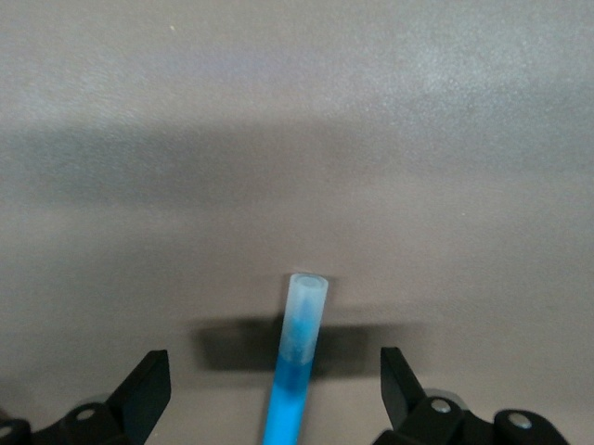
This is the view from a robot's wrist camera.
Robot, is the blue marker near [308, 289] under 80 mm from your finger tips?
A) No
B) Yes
B
